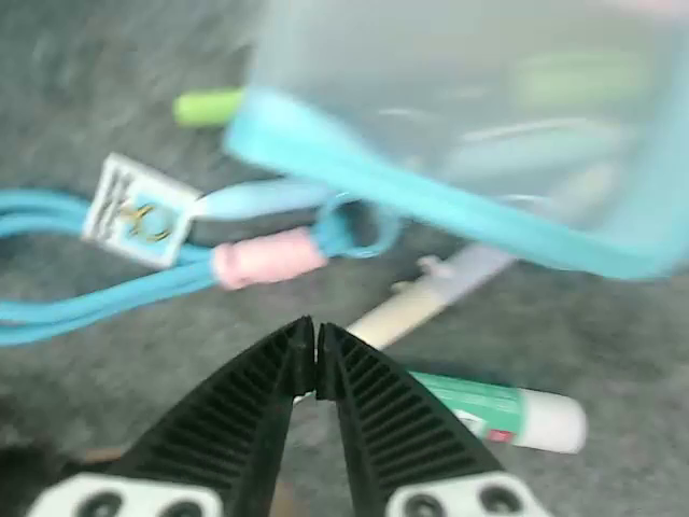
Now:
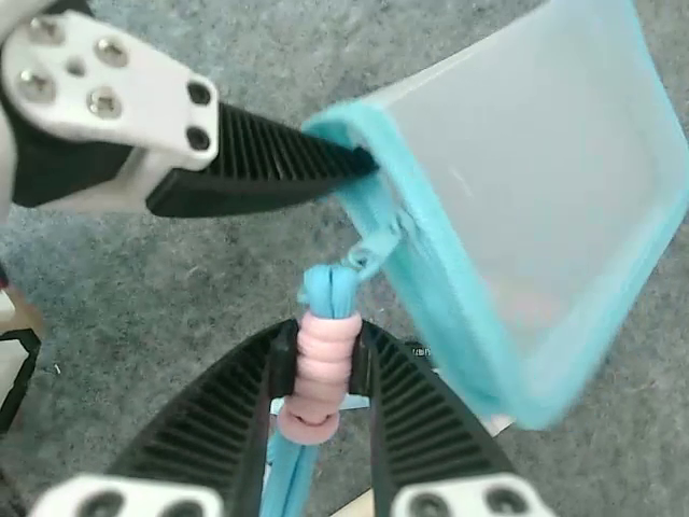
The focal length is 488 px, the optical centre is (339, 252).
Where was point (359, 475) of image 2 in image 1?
[350, 300]
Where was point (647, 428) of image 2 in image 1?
out of view
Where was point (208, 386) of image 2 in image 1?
on the gripper
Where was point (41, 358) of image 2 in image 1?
out of view
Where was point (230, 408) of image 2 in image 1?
on the gripper
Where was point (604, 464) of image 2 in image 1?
out of view
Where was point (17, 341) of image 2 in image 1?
out of view
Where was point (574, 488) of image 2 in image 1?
[672, 300]
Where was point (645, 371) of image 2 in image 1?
out of view
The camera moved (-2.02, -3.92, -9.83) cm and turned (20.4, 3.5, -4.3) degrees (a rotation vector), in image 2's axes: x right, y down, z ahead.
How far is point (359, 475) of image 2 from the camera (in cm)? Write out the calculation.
Same point in image 1: (350, 300)
Lens distortion: small
Without the rotation = (350, 300) rotated by (-20.4, -3.5, 4.3) degrees = (308, 490)
Parallax in x = 308 − 359 = -51 px
Pixels from centre = 308 − 339 = -31 px
Depth = (focal length × move right − pixels from centre × move ahead) / parallax = (488 × (-2.02) − (-31) × (-9.83)) / (-51) = (-985.76 − 304.73) / (-51) = -1290.49 / (-51) = 25.3 cm
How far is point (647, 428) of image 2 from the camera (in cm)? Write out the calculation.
Same point in image 1: out of view, so can't triangulate
Depth by eye ≈ 27.1 cm
